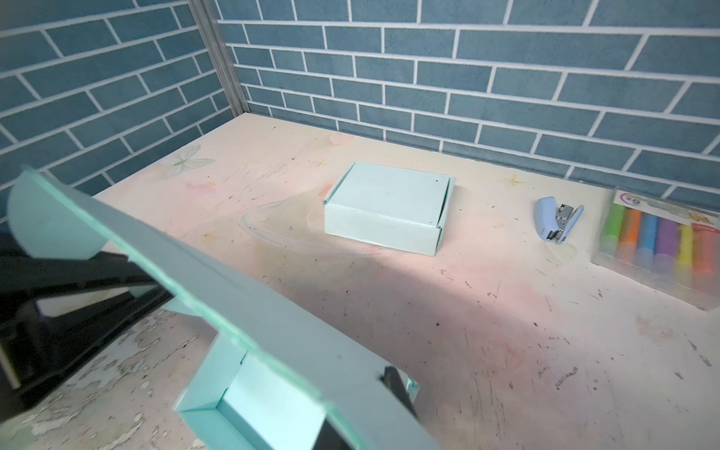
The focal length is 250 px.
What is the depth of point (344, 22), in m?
0.46
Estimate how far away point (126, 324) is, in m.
0.14
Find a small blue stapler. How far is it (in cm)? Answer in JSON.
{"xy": [557, 222], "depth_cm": 31.6}
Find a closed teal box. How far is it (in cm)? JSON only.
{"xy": [389, 206], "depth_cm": 32.0}
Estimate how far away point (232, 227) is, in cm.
37.8
